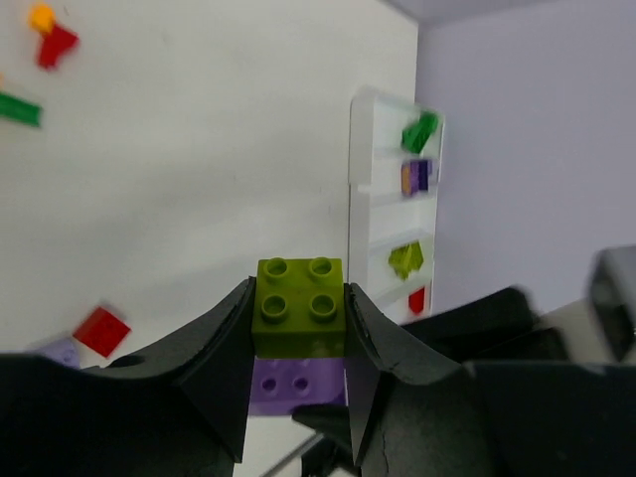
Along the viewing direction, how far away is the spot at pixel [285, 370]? 20.5 cm
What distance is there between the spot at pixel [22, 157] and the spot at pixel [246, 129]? 22.1 cm
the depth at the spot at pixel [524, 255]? 71.2 cm
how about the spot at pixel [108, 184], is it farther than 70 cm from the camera no
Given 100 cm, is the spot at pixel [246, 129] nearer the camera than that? yes
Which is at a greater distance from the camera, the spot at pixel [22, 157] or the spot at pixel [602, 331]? the spot at pixel [22, 157]
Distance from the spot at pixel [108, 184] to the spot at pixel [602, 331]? 35.8 cm
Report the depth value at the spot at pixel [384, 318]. 10.3 cm
